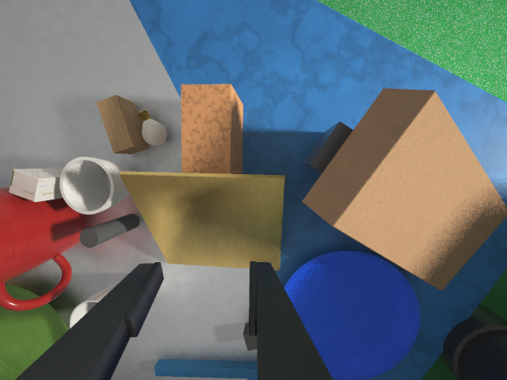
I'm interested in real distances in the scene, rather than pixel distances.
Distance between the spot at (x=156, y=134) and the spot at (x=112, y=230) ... 11.6 cm
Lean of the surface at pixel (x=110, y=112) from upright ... 90 degrees
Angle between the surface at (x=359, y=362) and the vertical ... 64 degrees
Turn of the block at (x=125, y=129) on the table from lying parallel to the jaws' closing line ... 74 degrees
